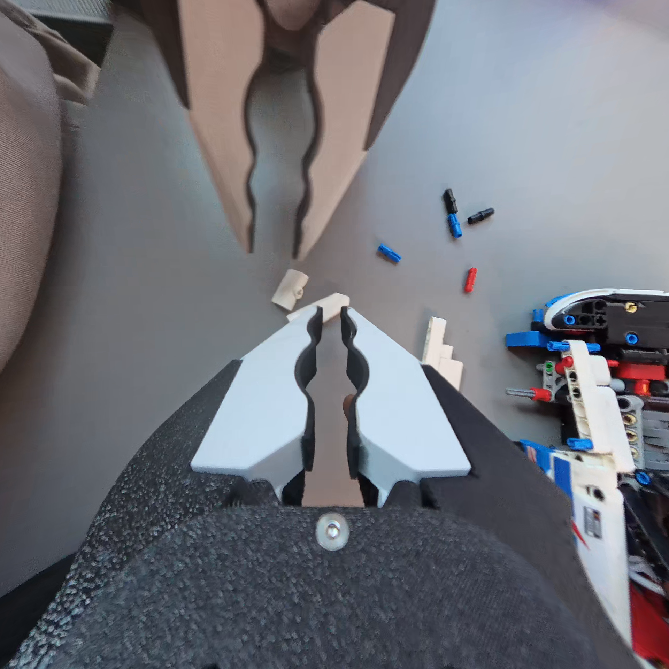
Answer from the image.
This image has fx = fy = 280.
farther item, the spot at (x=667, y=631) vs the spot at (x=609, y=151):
The spot at (x=609, y=151)
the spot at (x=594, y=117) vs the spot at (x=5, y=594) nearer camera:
The spot at (x=5, y=594)
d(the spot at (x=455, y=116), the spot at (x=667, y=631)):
29 cm
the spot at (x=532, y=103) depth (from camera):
19 cm
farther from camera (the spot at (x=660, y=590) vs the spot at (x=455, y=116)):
The spot at (x=455, y=116)
